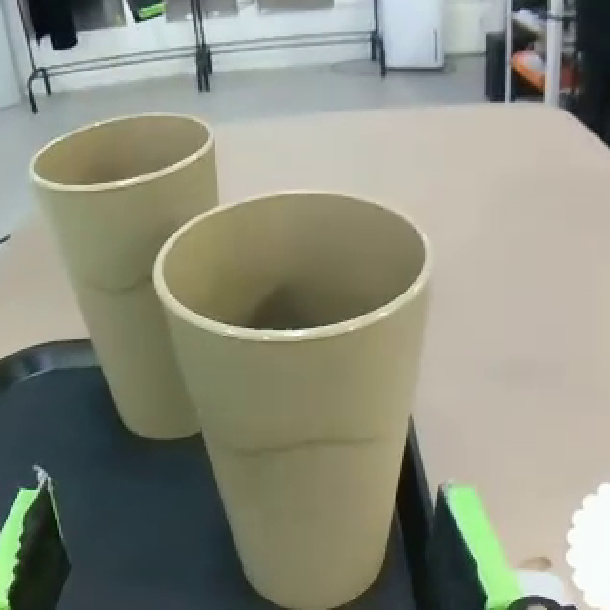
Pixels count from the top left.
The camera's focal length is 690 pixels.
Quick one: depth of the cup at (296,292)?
About 260 mm.
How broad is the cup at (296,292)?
Approximately 70 mm.
